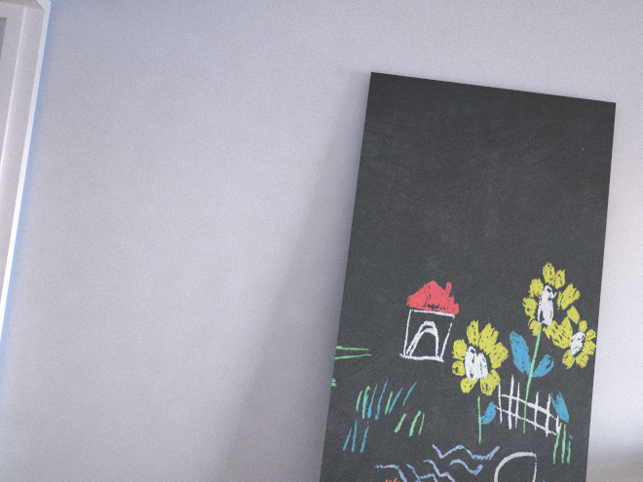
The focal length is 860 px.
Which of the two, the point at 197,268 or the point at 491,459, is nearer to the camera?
the point at 491,459

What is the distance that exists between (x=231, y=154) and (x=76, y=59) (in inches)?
28.4

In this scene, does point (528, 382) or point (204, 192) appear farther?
point (204, 192)

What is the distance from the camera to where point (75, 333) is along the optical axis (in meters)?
3.32

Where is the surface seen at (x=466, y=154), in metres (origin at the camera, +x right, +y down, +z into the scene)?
(0.55, -0.33, 3.33)

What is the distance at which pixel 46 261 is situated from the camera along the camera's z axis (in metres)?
3.35

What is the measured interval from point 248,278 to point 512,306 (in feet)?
3.31

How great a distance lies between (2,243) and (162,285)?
62 centimetres

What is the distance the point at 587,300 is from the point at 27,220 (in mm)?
2168

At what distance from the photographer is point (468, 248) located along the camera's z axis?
326 centimetres

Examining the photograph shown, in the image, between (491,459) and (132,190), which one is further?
(132,190)

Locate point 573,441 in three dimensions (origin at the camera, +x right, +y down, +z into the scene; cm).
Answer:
(92, 73, 312)

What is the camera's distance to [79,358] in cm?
331

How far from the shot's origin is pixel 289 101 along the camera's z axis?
11.2 feet

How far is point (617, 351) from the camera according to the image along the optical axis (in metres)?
3.32

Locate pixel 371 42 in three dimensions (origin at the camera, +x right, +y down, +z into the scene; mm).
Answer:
(197, -781, 3442)

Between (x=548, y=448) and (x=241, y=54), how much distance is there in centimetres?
190

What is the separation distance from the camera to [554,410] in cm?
315

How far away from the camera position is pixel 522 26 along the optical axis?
3451 mm

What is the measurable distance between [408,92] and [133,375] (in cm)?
152

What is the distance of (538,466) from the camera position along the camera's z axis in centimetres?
310
